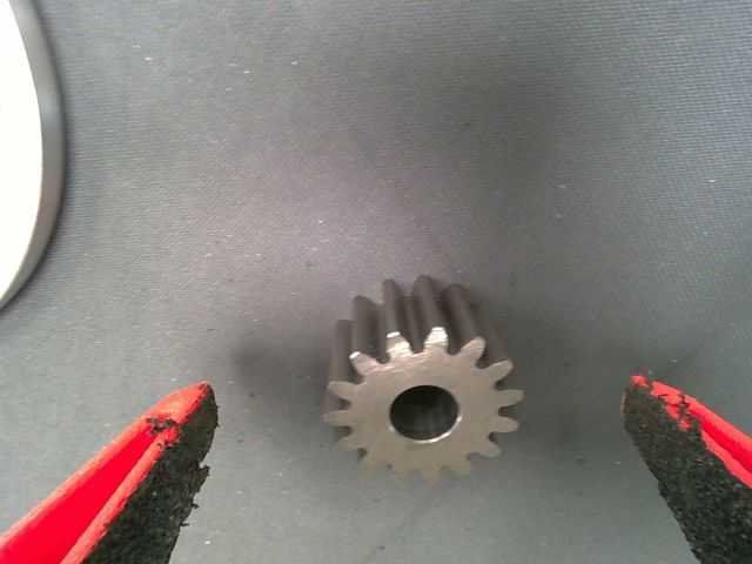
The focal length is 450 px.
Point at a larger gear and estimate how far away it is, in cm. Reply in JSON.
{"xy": [440, 382], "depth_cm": 9.4}
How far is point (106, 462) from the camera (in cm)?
6.8
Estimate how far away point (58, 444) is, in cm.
13.0
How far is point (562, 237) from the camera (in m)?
0.109
